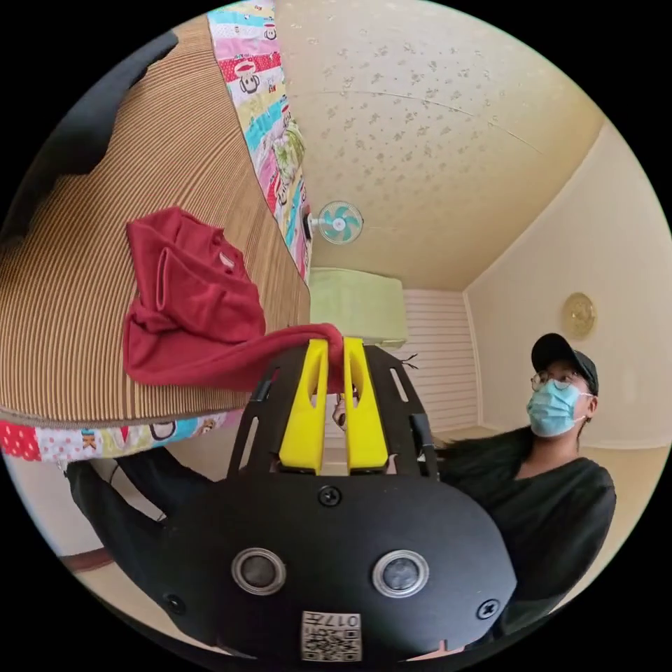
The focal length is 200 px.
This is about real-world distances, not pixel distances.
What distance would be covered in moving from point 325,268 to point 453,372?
2.255 meters

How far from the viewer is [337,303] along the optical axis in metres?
2.228

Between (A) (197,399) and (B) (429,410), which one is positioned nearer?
(A) (197,399)

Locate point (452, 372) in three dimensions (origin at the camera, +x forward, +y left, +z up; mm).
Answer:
(2549, -1637, -408)

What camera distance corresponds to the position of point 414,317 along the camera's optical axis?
2.676 meters

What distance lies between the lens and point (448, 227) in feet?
4.936

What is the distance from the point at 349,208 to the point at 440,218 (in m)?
0.866

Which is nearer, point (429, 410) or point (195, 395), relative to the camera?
point (195, 395)

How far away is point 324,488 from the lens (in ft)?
0.161

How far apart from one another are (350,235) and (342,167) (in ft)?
1.651

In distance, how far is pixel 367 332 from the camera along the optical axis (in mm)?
2236

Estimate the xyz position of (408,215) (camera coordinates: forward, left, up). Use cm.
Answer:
(143.3, -60.1, 110.0)

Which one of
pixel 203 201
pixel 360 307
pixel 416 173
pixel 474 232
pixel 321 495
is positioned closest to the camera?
pixel 321 495

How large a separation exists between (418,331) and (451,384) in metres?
0.903

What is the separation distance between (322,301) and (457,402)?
233.1 cm

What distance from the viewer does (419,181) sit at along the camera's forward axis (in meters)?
1.077

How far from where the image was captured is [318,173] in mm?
1054

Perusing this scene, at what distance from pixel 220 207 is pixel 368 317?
201.8 centimetres

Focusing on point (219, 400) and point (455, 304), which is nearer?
point (219, 400)

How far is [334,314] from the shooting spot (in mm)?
2209

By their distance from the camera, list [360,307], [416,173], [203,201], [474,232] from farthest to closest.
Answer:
[360,307] → [474,232] → [416,173] → [203,201]

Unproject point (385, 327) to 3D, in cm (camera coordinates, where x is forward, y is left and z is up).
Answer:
(229.1, -55.1, 19.4)

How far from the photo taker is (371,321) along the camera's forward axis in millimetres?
2266
